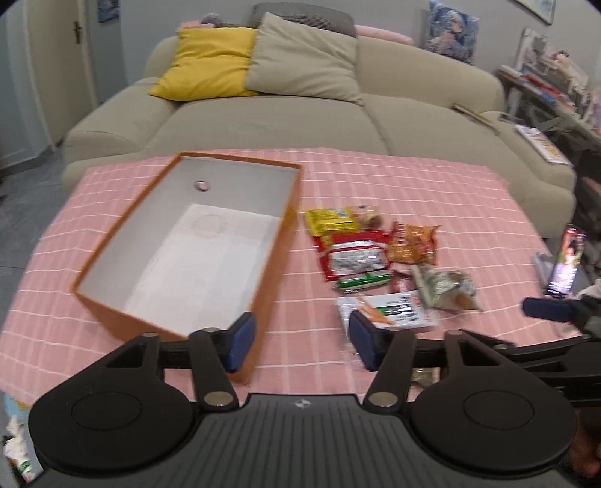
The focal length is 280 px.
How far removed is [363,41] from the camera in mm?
995

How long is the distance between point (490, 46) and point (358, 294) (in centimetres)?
173.9

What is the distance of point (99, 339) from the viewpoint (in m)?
0.296

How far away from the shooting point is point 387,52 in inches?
40.23

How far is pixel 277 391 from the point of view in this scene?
11.53 inches

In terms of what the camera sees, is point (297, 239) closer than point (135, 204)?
No

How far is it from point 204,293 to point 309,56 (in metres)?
0.945

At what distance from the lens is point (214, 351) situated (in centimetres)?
8.4

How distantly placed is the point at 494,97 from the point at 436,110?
542 millimetres

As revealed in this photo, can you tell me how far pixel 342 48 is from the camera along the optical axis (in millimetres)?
920

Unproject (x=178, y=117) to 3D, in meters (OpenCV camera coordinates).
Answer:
(-0.408, -0.446, 0.794)

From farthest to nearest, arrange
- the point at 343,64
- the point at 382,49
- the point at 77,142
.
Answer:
the point at 382,49 > the point at 343,64 > the point at 77,142

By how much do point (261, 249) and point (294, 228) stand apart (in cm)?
6.1

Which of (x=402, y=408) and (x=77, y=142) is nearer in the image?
(x=402, y=408)

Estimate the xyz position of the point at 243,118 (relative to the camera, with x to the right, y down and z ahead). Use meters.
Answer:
(-0.175, -0.400, 0.764)

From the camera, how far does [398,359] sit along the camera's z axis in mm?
78

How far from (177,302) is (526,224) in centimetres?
79.1

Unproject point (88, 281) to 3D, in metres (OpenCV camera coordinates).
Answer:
(-0.245, 0.035, 0.254)

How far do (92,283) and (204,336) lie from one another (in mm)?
269

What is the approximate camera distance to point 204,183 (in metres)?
0.451

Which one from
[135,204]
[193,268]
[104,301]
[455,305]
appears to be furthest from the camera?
[193,268]

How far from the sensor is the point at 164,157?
2.010ft

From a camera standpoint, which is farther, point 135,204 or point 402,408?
point 135,204
